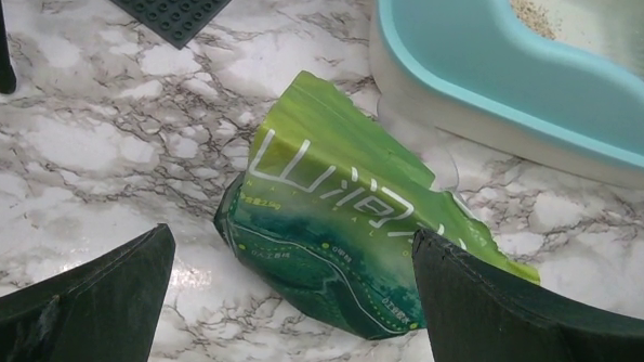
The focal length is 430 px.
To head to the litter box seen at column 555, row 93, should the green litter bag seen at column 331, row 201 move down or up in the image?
Up.
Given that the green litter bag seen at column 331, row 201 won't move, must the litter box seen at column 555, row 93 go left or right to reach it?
Left.
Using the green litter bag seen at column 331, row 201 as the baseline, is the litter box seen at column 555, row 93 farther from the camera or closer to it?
Farther.
